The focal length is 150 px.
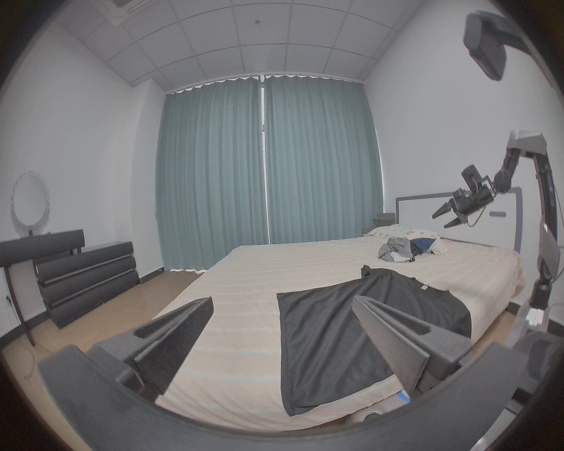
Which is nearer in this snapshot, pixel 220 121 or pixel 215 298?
pixel 215 298

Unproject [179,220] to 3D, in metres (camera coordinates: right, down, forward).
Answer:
(-1.420, -0.071, 1.868)

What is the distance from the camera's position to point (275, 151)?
1.87m

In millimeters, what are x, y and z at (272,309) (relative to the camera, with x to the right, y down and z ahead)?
(-32, 284, 472)

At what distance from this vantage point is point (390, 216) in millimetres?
1800

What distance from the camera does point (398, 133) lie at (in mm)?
1445

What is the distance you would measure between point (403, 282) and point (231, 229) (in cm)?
183.3

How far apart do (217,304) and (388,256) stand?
3.129 ft

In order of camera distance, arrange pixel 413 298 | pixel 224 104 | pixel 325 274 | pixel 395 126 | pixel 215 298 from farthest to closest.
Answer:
1. pixel 224 104
2. pixel 395 126
3. pixel 325 274
4. pixel 215 298
5. pixel 413 298

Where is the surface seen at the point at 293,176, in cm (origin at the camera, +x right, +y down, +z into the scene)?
(15.4, -63.0, 190.7)

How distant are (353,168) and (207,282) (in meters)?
2.16

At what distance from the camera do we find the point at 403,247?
762mm

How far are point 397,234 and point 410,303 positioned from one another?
111.1 cm

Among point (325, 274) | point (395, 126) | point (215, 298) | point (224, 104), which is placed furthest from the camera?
point (224, 104)

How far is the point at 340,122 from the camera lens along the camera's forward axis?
6.150ft

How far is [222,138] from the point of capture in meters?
1.81

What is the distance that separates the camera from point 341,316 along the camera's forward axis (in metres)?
0.40

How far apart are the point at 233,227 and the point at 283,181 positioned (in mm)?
867

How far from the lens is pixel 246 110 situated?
179.4 cm

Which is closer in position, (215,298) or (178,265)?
(215,298)

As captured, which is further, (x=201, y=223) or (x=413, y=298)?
(x=201, y=223)

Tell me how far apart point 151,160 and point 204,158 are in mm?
844

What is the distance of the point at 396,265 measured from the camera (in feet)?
2.35
